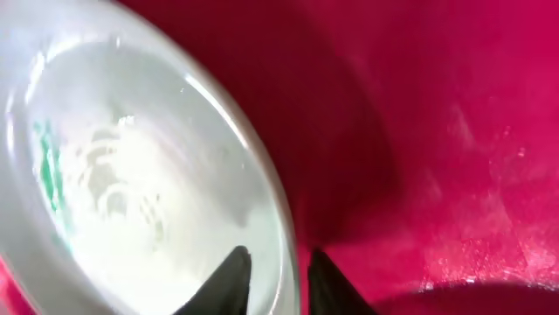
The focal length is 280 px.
**Ranking the smeared plate seen at [131, 175] and the surface at [263, 61] by distance from the camera, which comes out farther?**
the smeared plate seen at [131, 175]

**Is the surface at [316, 31] farther from the camera than the surface at [285, 290]? (yes/no)**
no

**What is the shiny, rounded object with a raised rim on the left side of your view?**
A white plate or shallow dish

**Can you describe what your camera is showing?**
A close, blurry view shows a glossy white plate or shallow dish with grey and green marks on a deep pinkish-red surface, with the dark tips of my gripper at its rim.

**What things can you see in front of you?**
I can see a white plate or shallow dish, a pinkish-red surface, a dark curved shape at the bottom right, and my two black gripper tips.

**Is the surface at [136, 129] nearer the camera than the surface at [253, 87], or is it the reverse?**
the surface at [253, 87]

**Are the camera and the spot seen at [419, 131] separated by more than 100 mm? (yes/no)**
no

